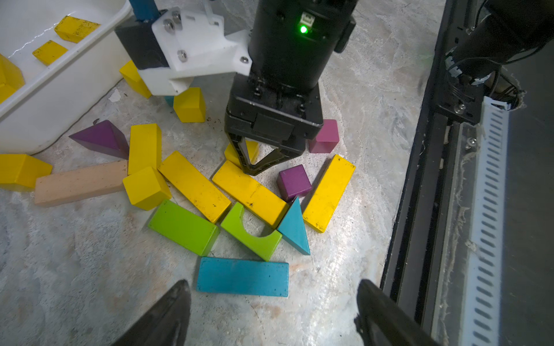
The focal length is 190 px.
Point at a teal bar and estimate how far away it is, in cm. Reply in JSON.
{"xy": [243, 276], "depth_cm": 19.4}
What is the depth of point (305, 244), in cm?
19.5
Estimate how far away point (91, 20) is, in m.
0.297
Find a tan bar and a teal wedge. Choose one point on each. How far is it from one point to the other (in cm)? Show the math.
Tan bar: at (80, 182), depth ≈ 20.9 cm
Teal wedge: at (295, 229), depth ≈ 19.7 cm
Gap across the image ≈ 23.4 cm
Depth gap = 20.9 − 19.7 = 1.2 cm
Straight-line distance = √(gap across the image² + depth gap²) = √(23.4² + 1.2²) = 23.4 cm
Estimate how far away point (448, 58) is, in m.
0.314
